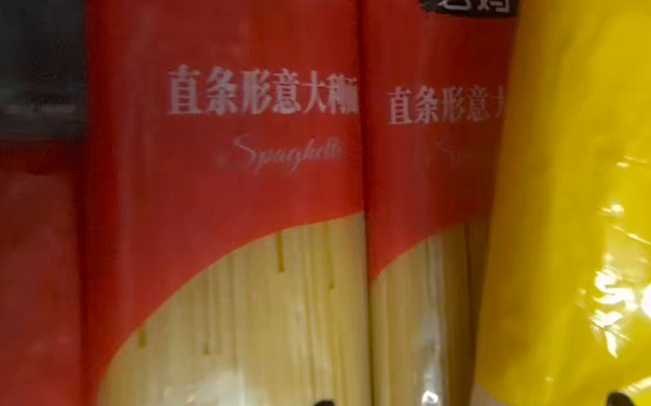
Prompt: Distance of the spot at pixel (562, 66) from the lens? Roughly is fine.
Response: About 13 centimetres.

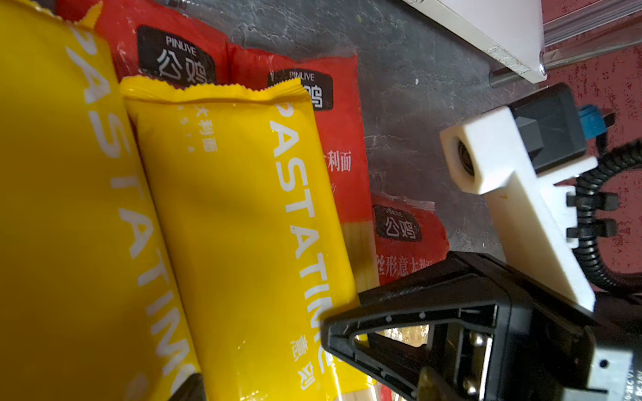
Prompt: Distance of the spot at pixel (28, 349) from the lens? Roughly is fine.
Response: About 7 centimetres.

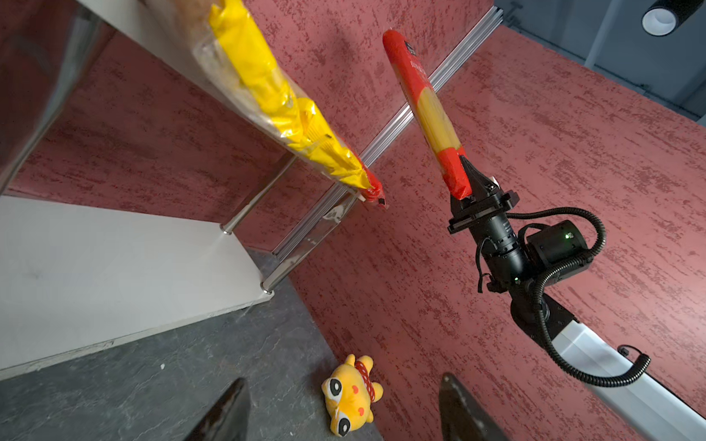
Prompt: Distance of the spot at pixel (9, 271) from the lens? Roughly is fine.
Response: About 27 centimetres.

